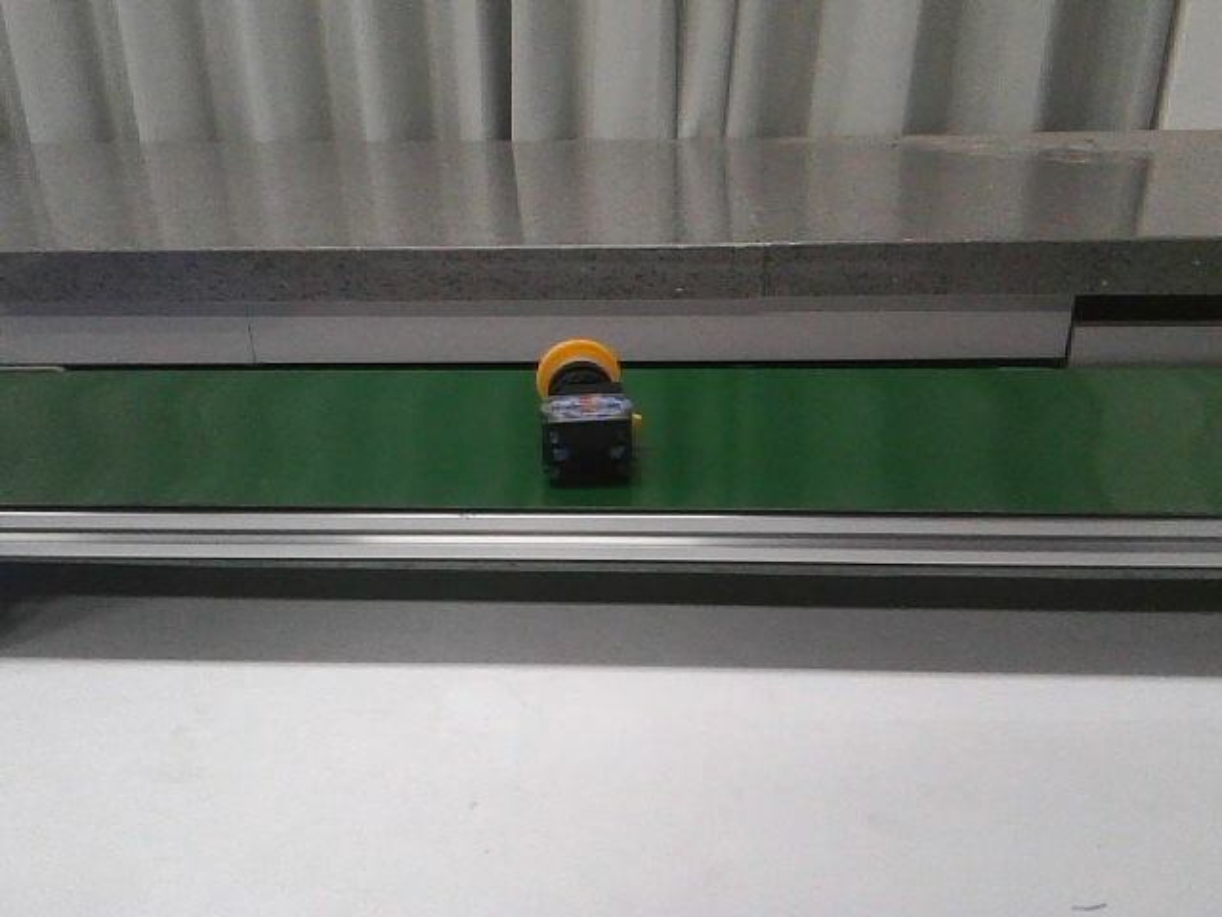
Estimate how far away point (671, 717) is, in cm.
35.0
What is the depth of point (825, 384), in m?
0.461
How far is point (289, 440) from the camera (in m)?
0.419
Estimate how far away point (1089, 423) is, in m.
0.417
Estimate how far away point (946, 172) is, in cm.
130.1
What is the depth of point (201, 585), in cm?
43.7
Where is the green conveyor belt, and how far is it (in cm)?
(312, 440), 41.9 cm
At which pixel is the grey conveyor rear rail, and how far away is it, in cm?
(1184, 331), 66.9 cm
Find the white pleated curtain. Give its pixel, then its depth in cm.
(73, 71), 125.0 cm
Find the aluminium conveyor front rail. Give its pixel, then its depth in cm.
(312, 539), 36.9 cm
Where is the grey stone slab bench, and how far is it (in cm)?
(86, 222), 129.8 cm
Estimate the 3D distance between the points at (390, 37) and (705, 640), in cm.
107.2
